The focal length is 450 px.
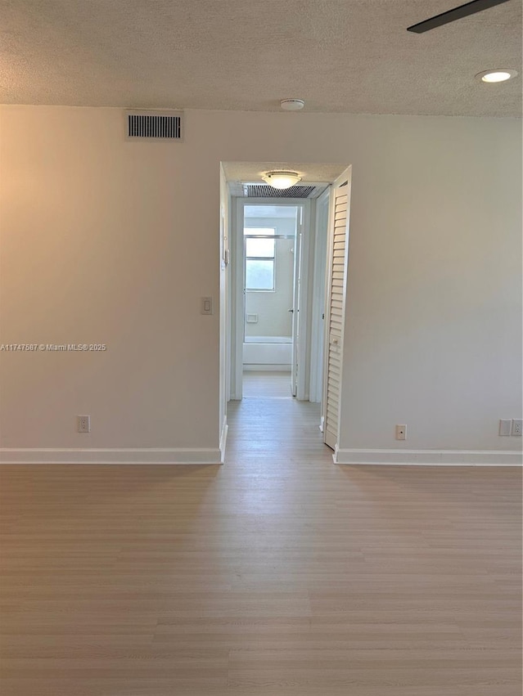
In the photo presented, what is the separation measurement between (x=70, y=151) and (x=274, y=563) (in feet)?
9.57

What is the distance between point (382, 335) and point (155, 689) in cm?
256

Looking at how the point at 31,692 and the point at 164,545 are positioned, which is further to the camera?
the point at 164,545

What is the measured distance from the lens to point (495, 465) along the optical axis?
11.5 feet

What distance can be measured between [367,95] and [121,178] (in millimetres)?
1706

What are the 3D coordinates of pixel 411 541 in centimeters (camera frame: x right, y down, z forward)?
(82, 106, 248)

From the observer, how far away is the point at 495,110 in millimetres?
3003

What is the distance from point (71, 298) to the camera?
3.25m

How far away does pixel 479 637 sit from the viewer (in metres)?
1.81

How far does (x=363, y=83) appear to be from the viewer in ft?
8.43

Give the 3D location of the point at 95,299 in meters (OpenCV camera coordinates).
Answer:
(-1.20, -0.35, 3.26)

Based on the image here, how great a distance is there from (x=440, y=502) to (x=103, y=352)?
2545 millimetres

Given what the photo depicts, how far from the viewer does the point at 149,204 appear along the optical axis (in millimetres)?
3173

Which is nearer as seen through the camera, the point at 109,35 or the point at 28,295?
the point at 109,35

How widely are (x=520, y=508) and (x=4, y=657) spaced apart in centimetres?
286

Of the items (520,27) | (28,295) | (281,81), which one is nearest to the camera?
(520,27)

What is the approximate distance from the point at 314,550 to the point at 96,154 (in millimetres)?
2886

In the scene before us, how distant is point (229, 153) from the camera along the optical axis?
10.3ft

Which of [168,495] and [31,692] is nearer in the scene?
[31,692]

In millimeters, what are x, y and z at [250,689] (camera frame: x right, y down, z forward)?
(-37, 1189, 1569)

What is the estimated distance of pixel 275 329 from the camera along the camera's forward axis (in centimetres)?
850

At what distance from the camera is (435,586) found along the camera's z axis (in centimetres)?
211

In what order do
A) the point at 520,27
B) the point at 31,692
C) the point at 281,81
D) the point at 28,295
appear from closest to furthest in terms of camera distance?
the point at 31,692 < the point at 520,27 < the point at 281,81 < the point at 28,295
